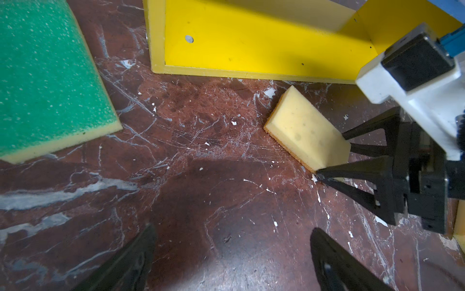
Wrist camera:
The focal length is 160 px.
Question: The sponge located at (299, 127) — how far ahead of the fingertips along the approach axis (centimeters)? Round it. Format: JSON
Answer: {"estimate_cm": 13}

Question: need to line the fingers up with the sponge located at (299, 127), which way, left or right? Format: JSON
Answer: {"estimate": "right"}

